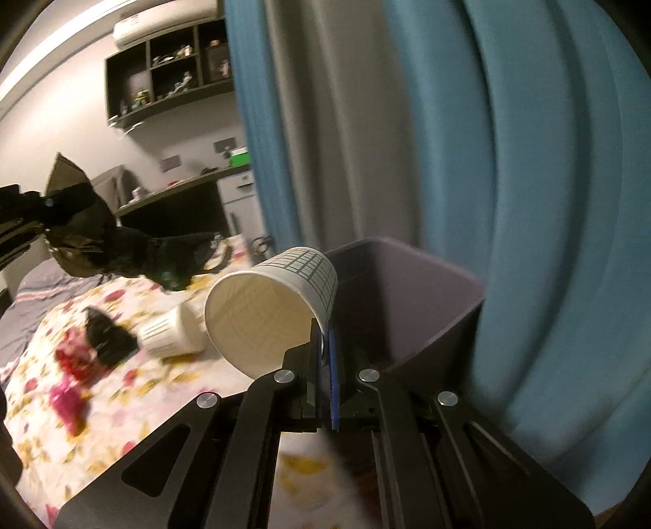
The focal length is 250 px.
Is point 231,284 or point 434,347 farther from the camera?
point 434,347

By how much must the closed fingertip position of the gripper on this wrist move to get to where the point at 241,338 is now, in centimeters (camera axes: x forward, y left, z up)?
(0.8, 4.9, -0.6)

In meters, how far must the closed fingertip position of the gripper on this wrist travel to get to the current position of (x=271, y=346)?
0.038

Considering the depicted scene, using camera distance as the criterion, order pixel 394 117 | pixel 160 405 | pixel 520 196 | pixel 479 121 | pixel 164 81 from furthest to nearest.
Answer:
pixel 164 81 > pixel 394 117 > pixel 160 405 > pixel 479 121 > pixel 520 196

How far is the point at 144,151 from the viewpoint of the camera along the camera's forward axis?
1437 mm

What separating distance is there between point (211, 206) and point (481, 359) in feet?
5.101

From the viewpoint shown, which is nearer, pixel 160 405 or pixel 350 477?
pixel 350 477

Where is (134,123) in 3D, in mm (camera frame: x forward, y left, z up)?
(1260, 1427, 1073)

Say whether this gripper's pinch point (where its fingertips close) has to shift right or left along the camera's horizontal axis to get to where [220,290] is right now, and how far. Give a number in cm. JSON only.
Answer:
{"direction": "left", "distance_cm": 5.4}

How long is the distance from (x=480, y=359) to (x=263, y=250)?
1250 mm

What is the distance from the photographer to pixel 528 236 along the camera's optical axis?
0.159m

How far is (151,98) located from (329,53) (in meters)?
1.646

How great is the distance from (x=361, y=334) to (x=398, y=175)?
0.991 ft

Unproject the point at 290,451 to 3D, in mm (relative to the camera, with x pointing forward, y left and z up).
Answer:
(169, 28, -157)

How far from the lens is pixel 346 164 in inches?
15.68

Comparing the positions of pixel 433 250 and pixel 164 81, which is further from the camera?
pixel 164 81

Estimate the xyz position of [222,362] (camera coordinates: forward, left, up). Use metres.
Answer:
(0.273, 0.123, -0.117)

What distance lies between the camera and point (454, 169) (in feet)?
0.820

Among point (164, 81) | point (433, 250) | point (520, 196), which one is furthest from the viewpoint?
point (164, 81)

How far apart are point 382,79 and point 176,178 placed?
1883 millimetres

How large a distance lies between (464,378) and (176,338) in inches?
14.24

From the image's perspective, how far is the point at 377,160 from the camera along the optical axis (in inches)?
14.25

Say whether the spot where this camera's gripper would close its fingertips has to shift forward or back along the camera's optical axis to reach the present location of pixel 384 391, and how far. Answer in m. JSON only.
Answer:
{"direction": "back", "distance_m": 0.059}

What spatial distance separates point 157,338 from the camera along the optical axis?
25.9 cm

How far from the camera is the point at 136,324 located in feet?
1.183

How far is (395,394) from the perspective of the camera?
0.225 feet

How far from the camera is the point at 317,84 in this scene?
14.47 inches
